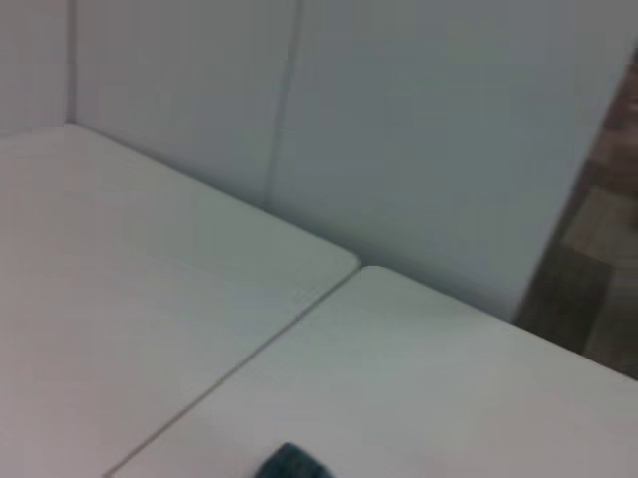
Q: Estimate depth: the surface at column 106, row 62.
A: 0.962 m
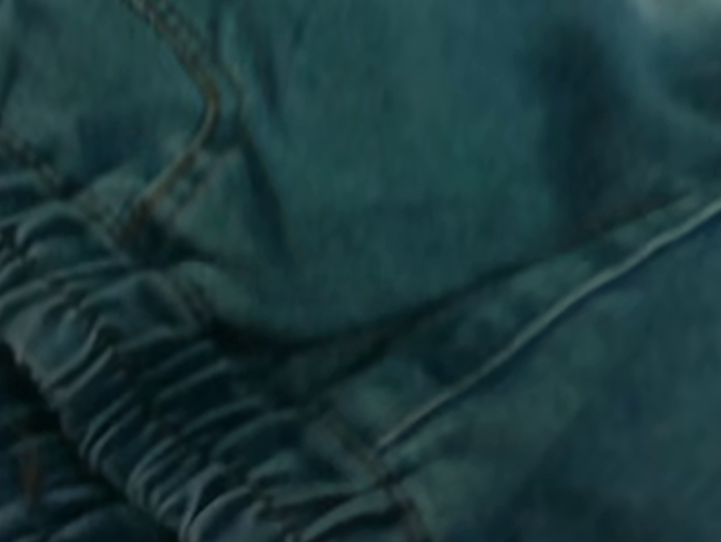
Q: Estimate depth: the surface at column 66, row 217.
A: 0.282 m
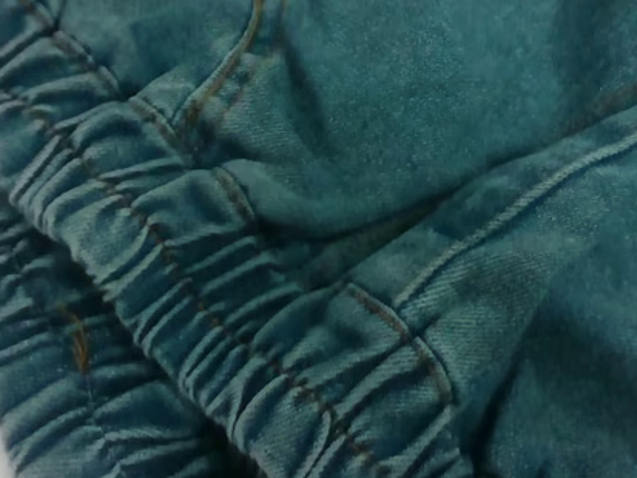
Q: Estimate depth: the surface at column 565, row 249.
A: 0.252 m
